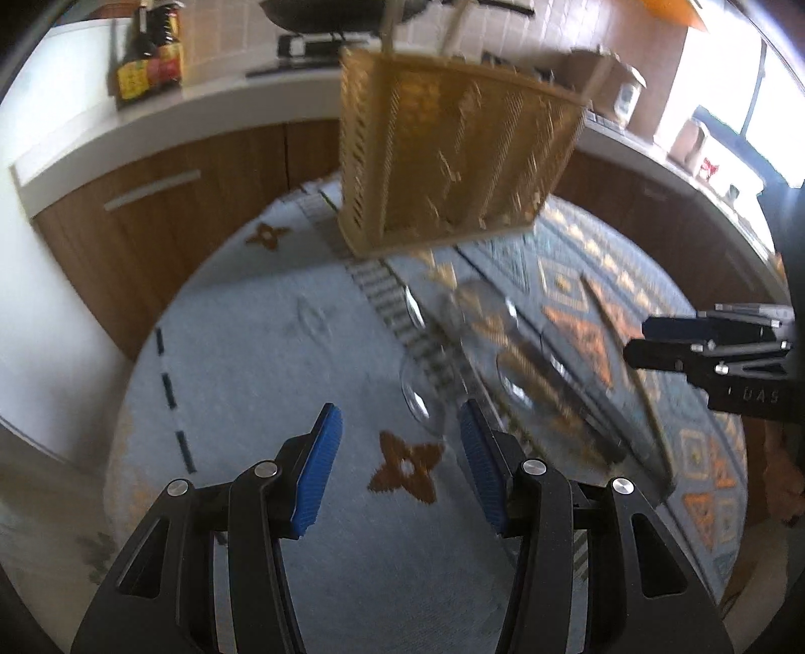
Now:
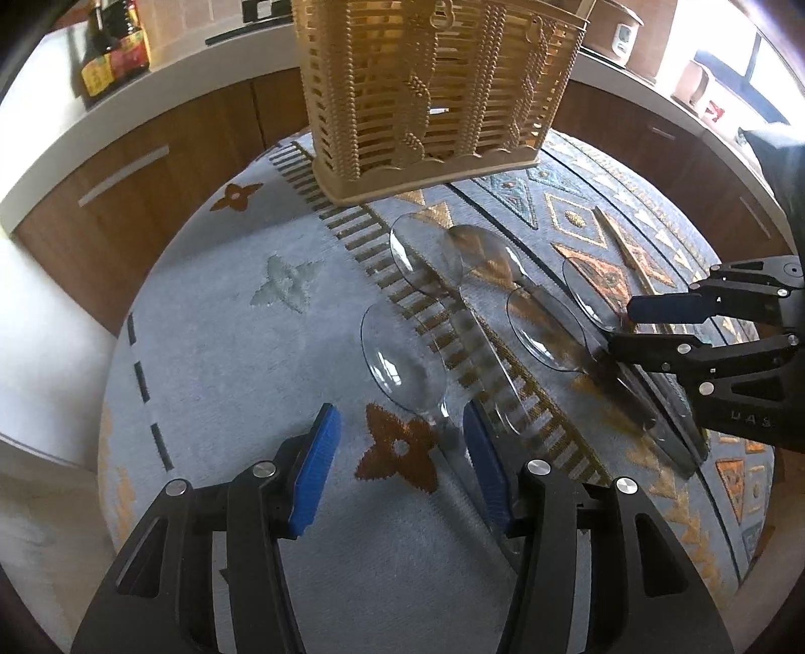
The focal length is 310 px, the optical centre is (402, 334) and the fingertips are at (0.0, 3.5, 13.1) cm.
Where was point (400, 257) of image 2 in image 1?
[413, 310]
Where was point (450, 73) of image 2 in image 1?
[468, 151]
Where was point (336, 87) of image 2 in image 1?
[375, 158]
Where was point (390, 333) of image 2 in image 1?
[403, 374]
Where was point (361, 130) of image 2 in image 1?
[391, 197]
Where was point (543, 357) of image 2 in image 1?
[525, 403]
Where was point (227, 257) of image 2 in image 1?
[259, 291]
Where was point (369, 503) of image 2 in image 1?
[376, 513]
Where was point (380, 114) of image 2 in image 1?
[407, 184]
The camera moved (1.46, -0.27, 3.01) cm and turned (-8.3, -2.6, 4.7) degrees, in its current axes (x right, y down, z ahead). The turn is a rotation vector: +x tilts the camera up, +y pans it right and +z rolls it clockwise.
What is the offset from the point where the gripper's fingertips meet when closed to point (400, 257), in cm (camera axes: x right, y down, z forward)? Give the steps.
In image 1: (413, 310)
Lens distortion: small
With the camera's turn undone = (413, 310) rotated by (8.3, 2.6, -4.7) degrees = (424, 262)
Shift in x = 424 − 400 = 24 px
Pixels from centre = 424 − 402 = 22 px
Depth = (focal length × move right − pixels from centre × move ahead) / shift = (310 × 1.46 − 22 × 3.01) / 24 = (452.6 − 66.22) / 24 = 386.38 / 24 = 16.1 cm
Right of the camera = (x − centre x) × depth / focal length = (400 − 402) × 16.1 / 310 = -0.1 cm
Down from the camera = (y − centre y) × depth / focal length = (257 − 334) × 16.1 / 310 = -4.0 cm
Offset = (right, down, depth) − fingertips = (-0.1, -4.0, 16.1) − (0.0, 3.5, 13.1) = (-0.1, -7.5, 3.0) cm
If I closed now, would that point be between the fingertips? no
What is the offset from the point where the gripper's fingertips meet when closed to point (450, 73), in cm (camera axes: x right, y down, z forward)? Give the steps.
In image 1: (468, 151)
Lens distortion: too large to triangulate
Estimated depth ≈ 12.3 cm
Right of the camera ≈ 2.6 cm
Down from the camera ≈ -14.3 cm
Offset = (right, down, depth) − fingertips = (2.6, -14.3, 12.3) − (0.0, 3.5, 13.1) = (2.6, -17.8, -0.8) cm
If I closed now, would that point be between the fingertips? no
